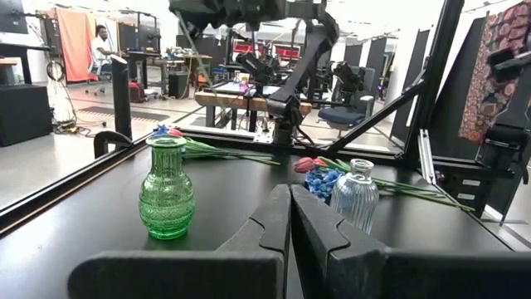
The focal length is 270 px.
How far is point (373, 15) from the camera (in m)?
4.42
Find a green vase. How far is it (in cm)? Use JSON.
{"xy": [167, 204], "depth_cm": 34.6}
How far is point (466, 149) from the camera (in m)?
2.51
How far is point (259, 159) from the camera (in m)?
0.69
